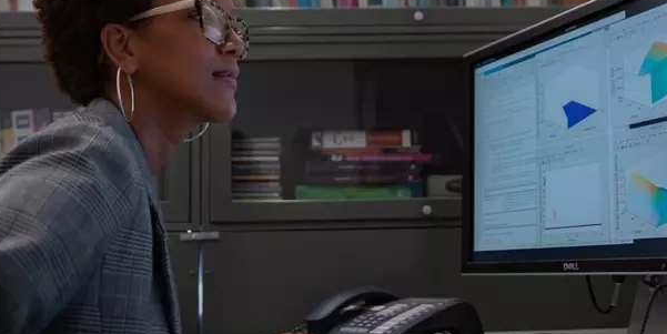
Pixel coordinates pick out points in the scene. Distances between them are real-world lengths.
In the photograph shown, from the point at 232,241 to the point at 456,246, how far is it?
0.51 m

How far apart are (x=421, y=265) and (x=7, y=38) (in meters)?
1.09

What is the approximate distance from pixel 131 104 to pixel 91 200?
14.6 inches

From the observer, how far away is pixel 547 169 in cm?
124

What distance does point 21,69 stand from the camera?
1913 mm

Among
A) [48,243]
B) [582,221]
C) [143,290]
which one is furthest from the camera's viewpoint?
[582,221]

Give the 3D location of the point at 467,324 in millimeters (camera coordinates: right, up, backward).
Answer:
(228, -267, -1318)

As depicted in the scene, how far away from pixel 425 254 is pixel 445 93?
424mm

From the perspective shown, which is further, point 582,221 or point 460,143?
point 460,143

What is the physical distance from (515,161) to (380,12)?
25.3 inches

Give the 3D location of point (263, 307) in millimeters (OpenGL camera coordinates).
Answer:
(-157, -317, -1764)

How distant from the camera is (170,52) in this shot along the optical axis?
1.18m

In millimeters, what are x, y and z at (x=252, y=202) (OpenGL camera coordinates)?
(-183, -80, -1771)

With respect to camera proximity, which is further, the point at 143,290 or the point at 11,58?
the point at 11,58

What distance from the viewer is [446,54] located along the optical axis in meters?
1.84

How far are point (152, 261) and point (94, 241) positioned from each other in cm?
19

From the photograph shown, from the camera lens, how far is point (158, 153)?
122 centimetres

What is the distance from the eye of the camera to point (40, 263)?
2.40ft

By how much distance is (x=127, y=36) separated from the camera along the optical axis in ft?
3.83

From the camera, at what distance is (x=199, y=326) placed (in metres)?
1.75

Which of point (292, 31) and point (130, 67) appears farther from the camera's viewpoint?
point (292, 31)

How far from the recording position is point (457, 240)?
1.78 meters

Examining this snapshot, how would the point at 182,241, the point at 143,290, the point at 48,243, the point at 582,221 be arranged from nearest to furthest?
1. the point at 48,243
2. the point at 143,290
3. the point at 582,221
4. the point at 182,241
